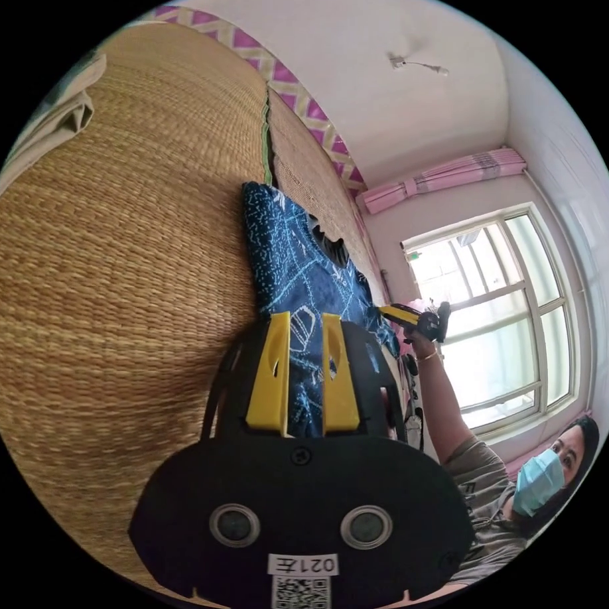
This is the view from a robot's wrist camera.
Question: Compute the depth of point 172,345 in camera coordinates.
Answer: 9.6 centimeters.

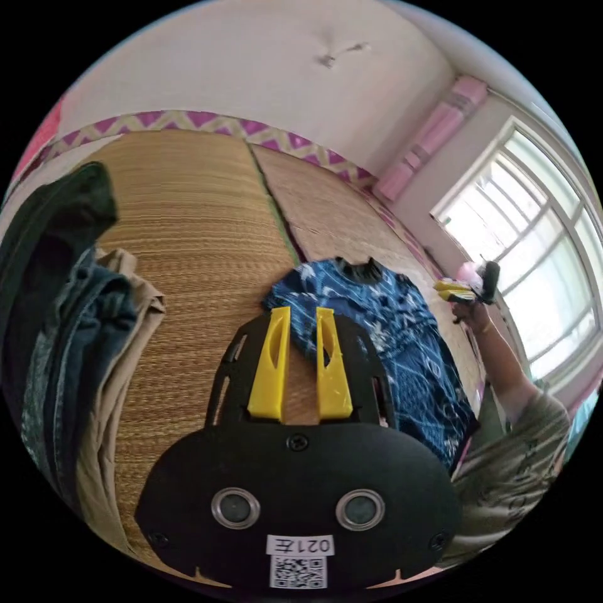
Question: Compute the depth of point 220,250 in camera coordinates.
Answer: 28.7 centimeters.

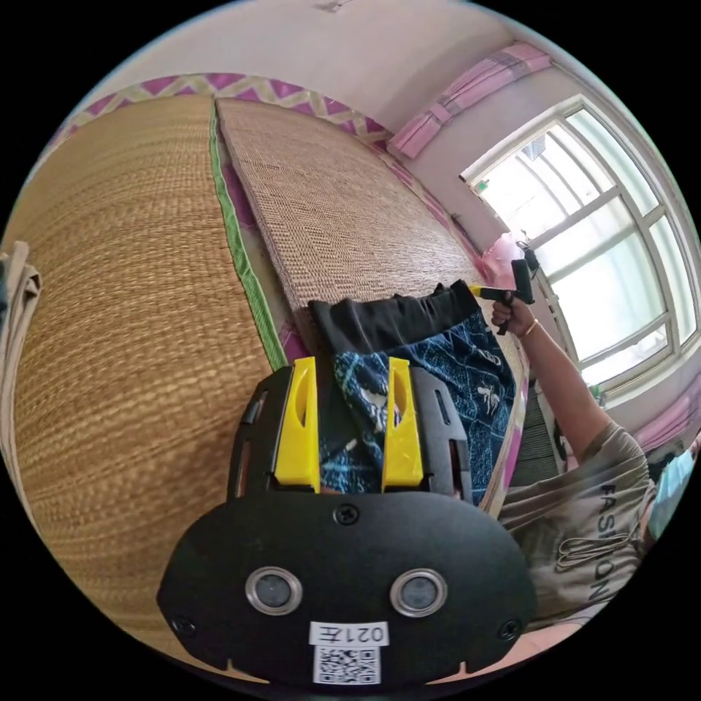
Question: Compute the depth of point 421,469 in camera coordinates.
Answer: 6.4 centimeters.

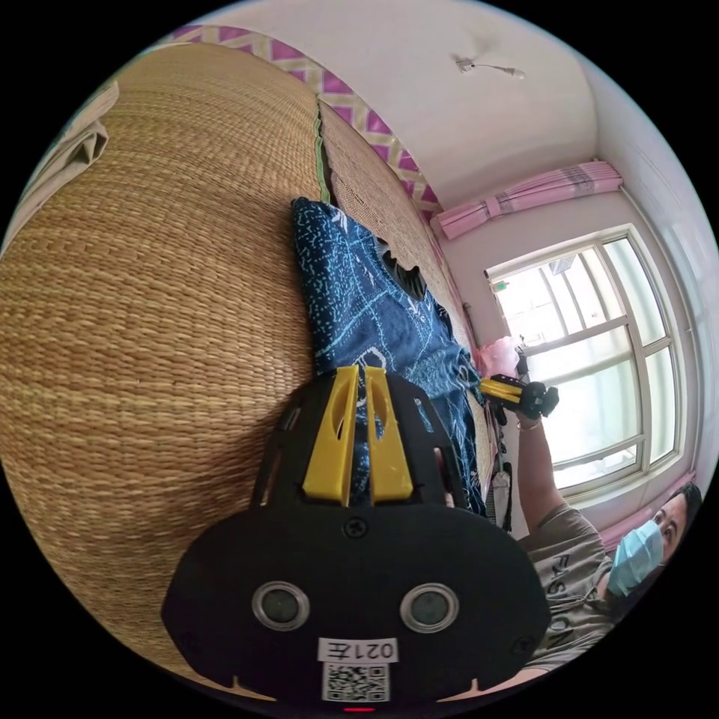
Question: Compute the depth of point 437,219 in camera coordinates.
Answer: 167.9 centimeters.

